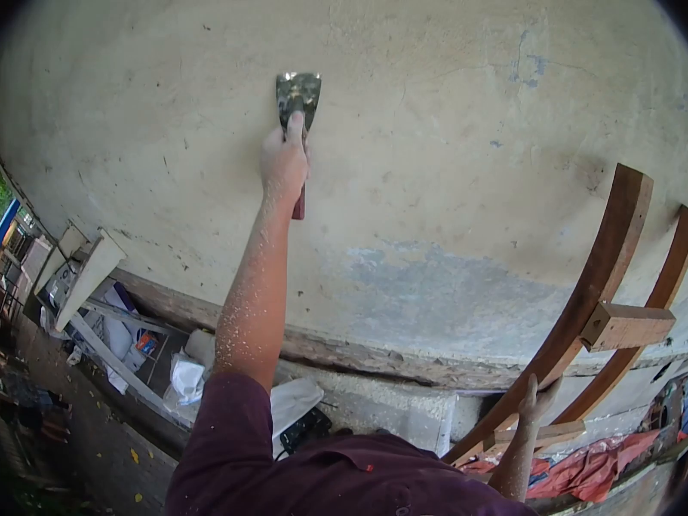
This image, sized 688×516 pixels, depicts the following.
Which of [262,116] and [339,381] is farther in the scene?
[339,381]

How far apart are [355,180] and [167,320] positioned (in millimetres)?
2660

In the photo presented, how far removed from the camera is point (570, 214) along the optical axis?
0.322 m

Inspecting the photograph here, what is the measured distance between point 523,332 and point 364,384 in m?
0.912

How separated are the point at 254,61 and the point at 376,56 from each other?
159 mm

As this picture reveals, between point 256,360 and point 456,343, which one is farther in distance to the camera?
point 456,343

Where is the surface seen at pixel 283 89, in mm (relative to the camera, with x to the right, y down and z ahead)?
(-78, -218, 286)

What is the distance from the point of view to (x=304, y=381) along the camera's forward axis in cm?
127.6

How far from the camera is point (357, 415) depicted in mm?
1249

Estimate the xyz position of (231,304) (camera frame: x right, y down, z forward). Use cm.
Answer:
(-13.2, 5.5, 28.6)

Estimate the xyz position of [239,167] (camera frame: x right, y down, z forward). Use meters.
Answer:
(-0.188, -0.163, 0.430)

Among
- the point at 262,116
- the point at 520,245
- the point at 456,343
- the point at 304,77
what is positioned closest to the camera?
the point at 304,77

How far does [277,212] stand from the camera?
29.5cm

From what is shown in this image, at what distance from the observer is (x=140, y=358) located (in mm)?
1926

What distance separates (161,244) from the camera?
79.1cm

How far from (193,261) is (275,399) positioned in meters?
0.880

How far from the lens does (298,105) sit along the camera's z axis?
0.293 meters

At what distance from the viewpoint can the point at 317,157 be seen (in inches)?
15.00

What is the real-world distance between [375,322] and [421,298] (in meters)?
0.252

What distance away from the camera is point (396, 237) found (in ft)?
1.632

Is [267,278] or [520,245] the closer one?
[267,278]

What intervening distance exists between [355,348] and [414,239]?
77.6cm

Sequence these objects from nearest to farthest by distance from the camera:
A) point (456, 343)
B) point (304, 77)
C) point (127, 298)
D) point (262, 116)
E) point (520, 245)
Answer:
point (304, 77)
point (262, 116)
point (520, 245)
point (456, 343)
point (127, 298)
